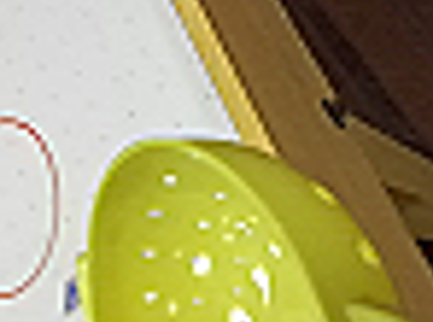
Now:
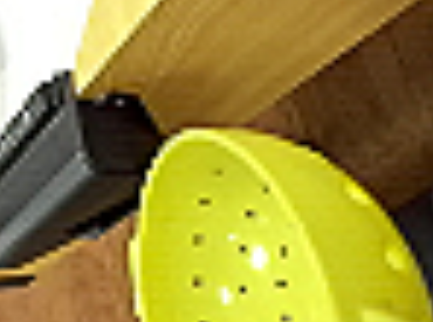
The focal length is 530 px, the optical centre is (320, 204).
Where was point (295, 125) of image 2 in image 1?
hidden
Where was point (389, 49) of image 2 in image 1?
hidden
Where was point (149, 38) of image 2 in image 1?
out of view
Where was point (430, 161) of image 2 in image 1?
out of view
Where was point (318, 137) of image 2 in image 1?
out of view
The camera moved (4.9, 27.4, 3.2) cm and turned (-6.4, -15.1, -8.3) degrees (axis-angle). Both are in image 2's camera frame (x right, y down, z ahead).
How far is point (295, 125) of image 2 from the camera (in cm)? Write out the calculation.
In image 1: hidden, so can't triangulate
Estimated depth ≈ 128.8 cm
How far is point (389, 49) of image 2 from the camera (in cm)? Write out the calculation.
In image 1: hidden, so can't triangulate
Estimated depth ≈ 110.8 cm
